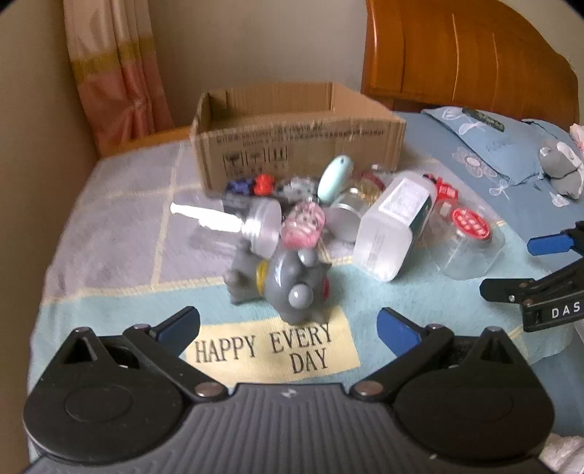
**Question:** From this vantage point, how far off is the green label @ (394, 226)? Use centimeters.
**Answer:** 18.2cm

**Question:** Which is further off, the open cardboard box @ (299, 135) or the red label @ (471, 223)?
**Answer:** The open cardboard box

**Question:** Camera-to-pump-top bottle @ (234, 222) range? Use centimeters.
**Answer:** 21.3cm

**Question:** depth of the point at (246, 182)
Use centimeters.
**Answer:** 27.2cm

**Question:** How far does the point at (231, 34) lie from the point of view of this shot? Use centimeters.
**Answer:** 70.9cm

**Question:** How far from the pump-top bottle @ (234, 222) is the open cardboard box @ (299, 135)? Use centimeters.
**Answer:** 12.7cm

